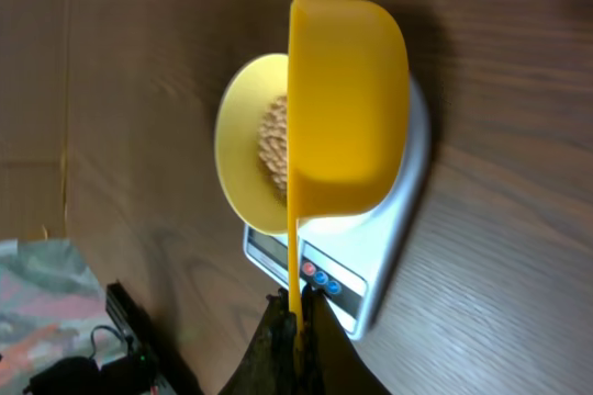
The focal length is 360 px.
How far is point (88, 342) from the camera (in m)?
1.119
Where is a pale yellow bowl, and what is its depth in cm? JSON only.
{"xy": [258, 86], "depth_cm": 25.5}
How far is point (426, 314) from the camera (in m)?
0.256
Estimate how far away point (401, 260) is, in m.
0.267
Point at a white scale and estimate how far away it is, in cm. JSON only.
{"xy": [350, 246], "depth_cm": 27.0}
